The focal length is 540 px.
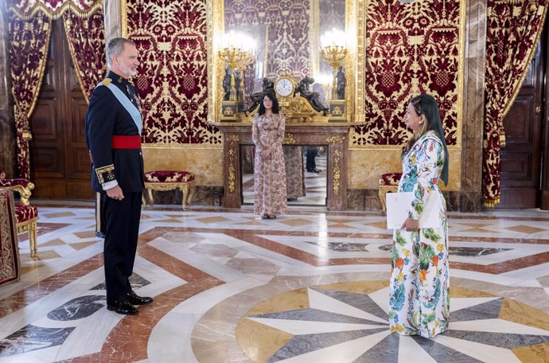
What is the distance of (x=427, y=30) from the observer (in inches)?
287

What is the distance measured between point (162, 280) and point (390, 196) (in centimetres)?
208

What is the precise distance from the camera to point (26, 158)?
8.56 metres

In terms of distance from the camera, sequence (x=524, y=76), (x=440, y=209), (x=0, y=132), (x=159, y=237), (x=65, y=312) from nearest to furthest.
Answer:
(x=440, y=209) → (x=65, y=312) → (x=159, y=237) → (x=524, y=76) → (x=0, y=132)

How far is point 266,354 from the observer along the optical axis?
9.09 feet

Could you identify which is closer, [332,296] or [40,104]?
[332,296]

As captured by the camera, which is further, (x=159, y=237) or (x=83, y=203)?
(x=83, y=203)

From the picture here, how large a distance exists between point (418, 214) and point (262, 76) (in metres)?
5.25

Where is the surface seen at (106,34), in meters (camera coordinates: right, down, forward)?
(-2.52, -2.20, 8.03)

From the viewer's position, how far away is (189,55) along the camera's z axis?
7.93m

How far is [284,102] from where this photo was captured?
748cm

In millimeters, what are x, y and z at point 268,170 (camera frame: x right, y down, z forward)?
(-76, -136, 6801)

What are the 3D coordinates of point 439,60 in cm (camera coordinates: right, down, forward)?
(224, -165, 729)

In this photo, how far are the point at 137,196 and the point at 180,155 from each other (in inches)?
184

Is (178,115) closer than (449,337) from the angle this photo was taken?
No

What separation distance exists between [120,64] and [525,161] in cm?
615

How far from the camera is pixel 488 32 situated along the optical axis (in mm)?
7160

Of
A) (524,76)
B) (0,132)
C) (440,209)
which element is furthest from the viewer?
(0,132)

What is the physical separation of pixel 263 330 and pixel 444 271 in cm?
107

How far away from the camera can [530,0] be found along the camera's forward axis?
7.03 m

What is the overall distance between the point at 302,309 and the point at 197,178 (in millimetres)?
4911

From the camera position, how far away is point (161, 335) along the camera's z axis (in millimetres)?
3045

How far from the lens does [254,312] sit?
11.2 ft
